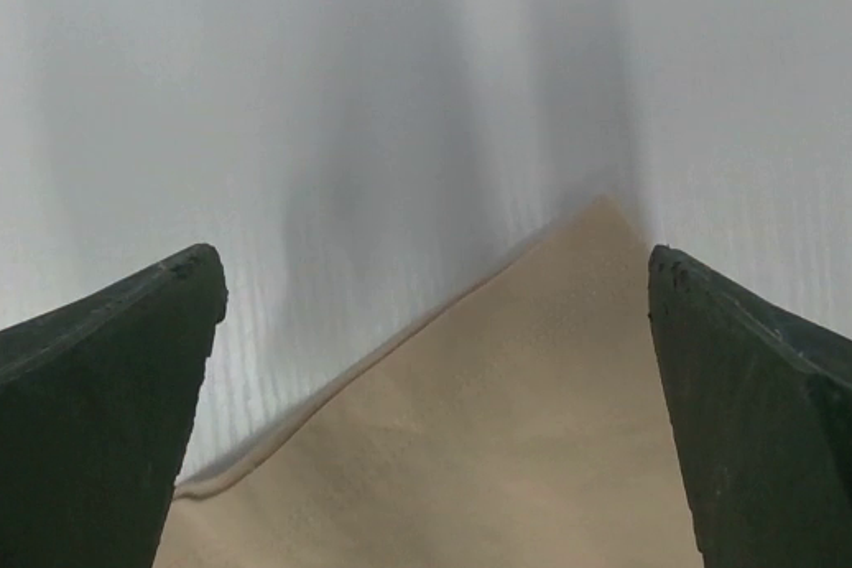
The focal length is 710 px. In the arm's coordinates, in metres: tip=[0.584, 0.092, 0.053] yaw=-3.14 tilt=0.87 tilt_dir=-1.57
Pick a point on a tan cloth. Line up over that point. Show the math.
Tan cloth: pixel (481, 465)
Where the gripper would land: (435, 250)
Offset right in the picture ≈ 0.011 m
Offset up in the picture ≈ -0.056 m
Picture right, in the arm's axes = (cos(yaw), sin(yaw)) = (cos(-3.14), sin(-3.14)) = (-1.000, -0.002)
Picture up, in the arm's axes = (-sin(yaw), cos(yaw)) = (0.002, -1.000)
Move = offset right * picture right + offset up * picture up = 0.011 * (-1.000, -0.002) + (-0.056) * (0.002, -1.000) = (-0.011, 0.056) m
New position = tip + move = (0.584, 0.092) + (-0.011, 0.056) = (0.573, 0.148) m
Length of the move = sqrt((-0.011)^2 + 0.056^2) = 0.057 m
Lined up before the move (within 0.02 m)? 0.057 >= 0.02, so no
